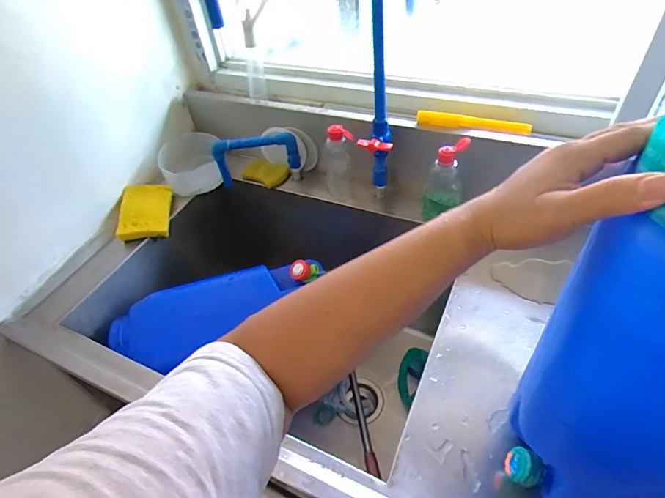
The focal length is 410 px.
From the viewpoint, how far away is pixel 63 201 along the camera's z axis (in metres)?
0.725

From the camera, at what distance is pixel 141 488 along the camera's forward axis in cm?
19.3

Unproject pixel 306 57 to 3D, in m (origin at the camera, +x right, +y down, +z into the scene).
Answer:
(-0.080, -0.584, 1.255)

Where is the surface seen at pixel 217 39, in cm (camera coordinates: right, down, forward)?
(-27.1, -49.4, 97.0)

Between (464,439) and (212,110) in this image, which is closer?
(464,439)

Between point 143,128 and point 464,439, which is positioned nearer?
point 464,439

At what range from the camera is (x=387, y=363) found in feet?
3.330

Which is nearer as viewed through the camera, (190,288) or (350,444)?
(190,288)

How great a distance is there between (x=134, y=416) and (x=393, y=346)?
84.1cm

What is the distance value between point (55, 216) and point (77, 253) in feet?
0.362

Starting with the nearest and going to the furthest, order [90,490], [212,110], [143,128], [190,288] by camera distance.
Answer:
[90,490] < [190,288] < [143,128] < [212,110]

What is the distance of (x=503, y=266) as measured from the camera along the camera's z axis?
71.5cm

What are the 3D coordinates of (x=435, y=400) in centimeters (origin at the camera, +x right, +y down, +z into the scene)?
(14.2, 20.8, 56.4)

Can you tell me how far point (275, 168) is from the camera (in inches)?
36.85

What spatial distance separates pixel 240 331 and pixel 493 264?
1.736 ft

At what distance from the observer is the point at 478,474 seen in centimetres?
49.8

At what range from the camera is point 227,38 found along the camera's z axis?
0.981 meters

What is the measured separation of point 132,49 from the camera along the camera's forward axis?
753 millimetres

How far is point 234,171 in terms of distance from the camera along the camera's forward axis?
103.2 centimetres

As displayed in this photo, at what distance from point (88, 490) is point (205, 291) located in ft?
2.040

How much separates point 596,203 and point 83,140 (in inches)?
28.29

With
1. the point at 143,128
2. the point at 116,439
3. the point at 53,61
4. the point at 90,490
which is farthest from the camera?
the point at 143,128

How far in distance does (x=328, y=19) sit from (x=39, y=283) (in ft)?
3.470
